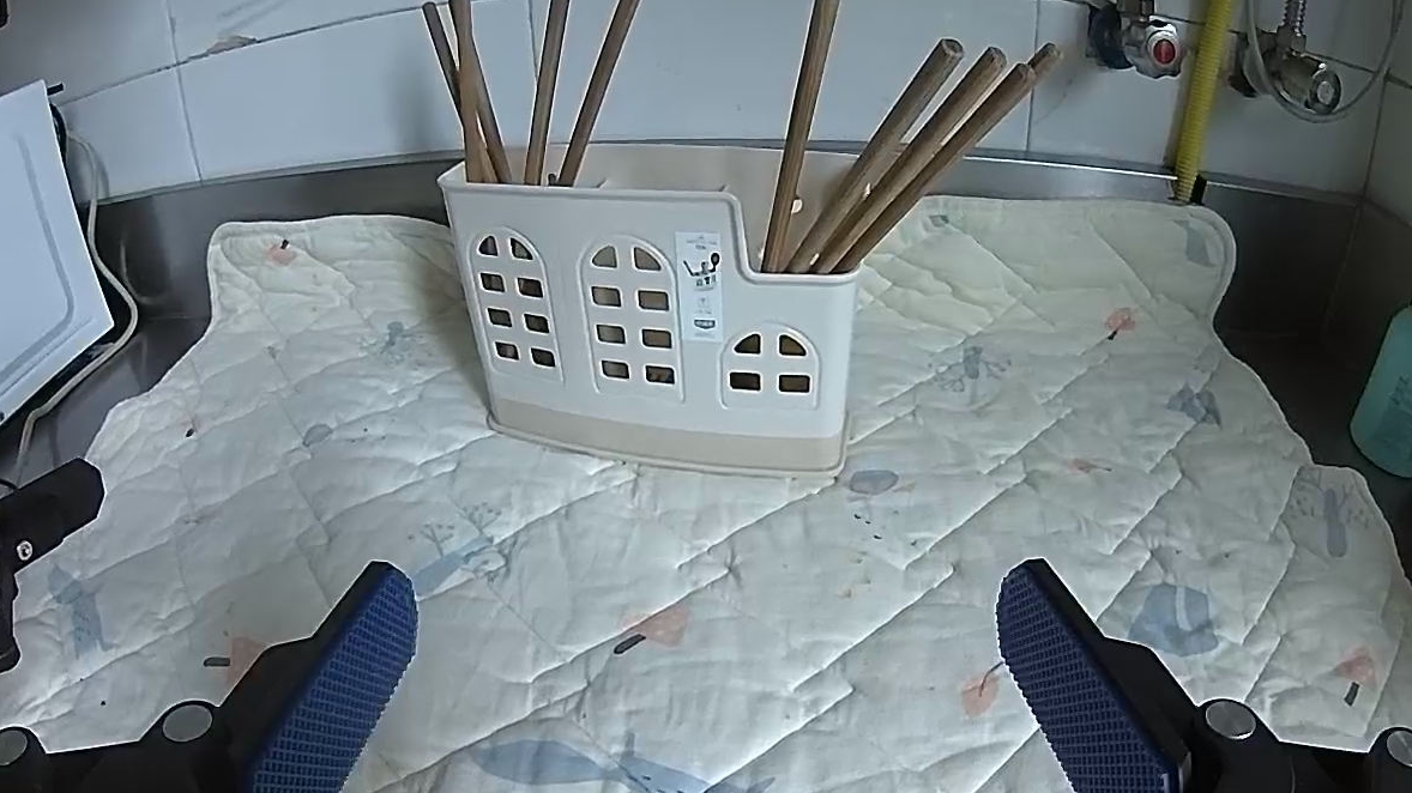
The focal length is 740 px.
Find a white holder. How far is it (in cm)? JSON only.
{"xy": [627, 319], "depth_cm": 32.7}
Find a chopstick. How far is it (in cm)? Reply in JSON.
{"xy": [800, 123], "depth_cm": 23.4}
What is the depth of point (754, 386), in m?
0.333
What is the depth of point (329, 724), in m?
0.069
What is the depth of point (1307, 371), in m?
0.413
